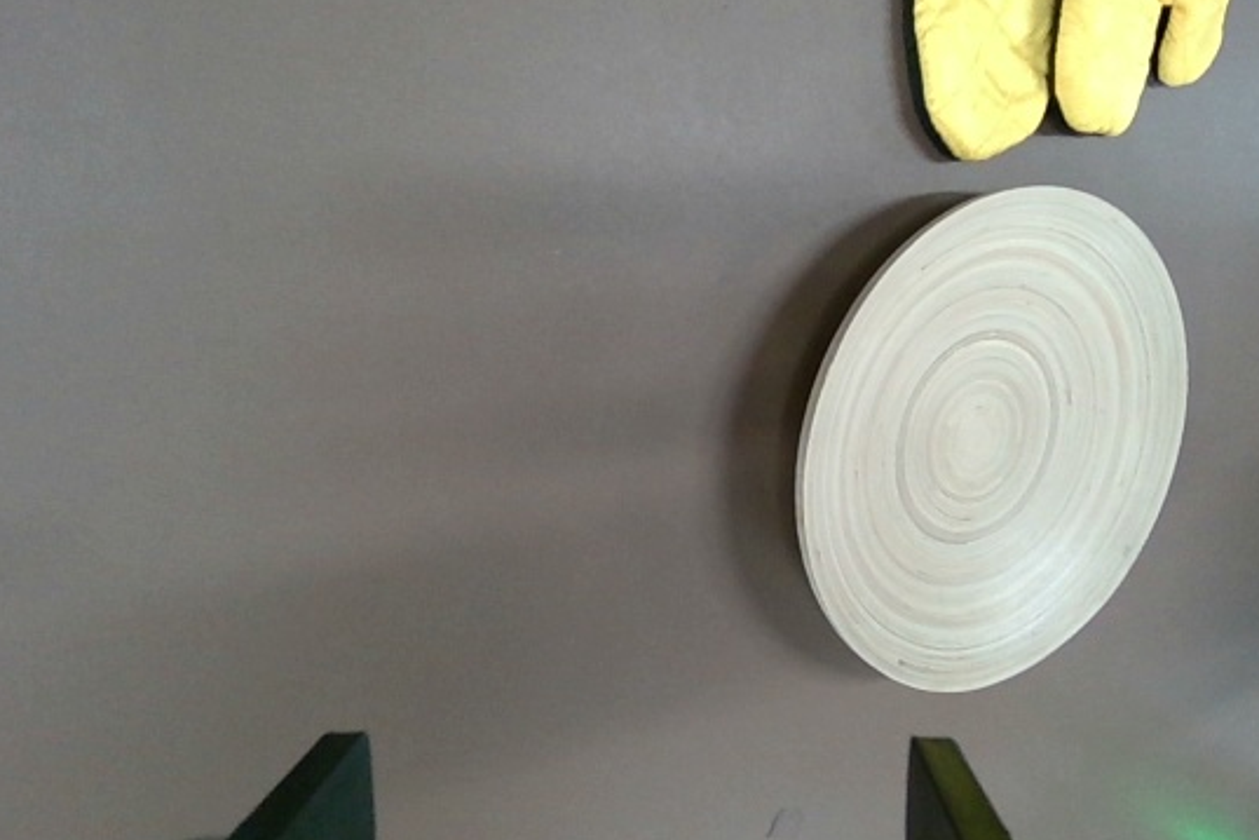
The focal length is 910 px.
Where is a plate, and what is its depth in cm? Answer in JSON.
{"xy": [995, 439], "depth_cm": 55.6}
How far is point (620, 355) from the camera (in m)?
0.442
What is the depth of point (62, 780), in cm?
37.2
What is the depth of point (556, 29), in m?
0.391
